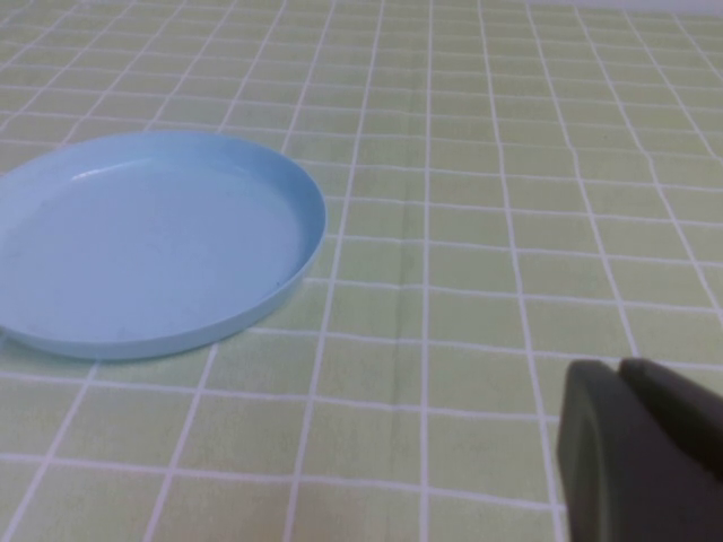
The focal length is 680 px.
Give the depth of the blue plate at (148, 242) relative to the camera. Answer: Around 37.5 cm
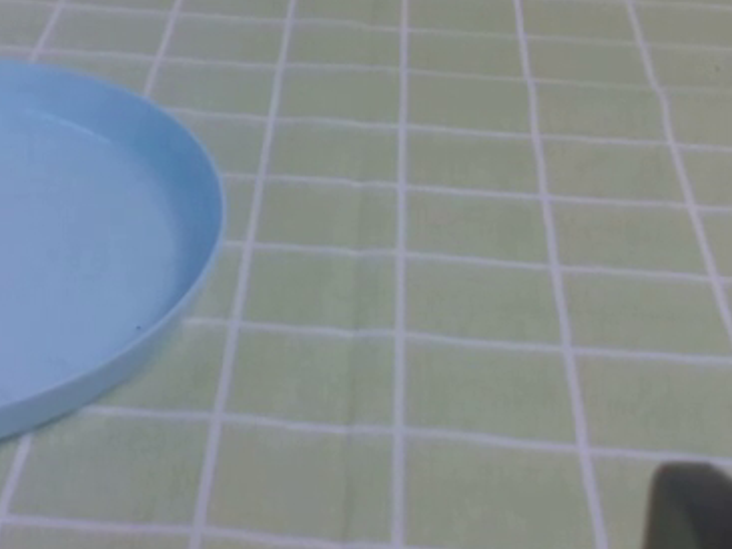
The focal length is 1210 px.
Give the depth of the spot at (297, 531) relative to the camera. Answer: Around 29.6 cm
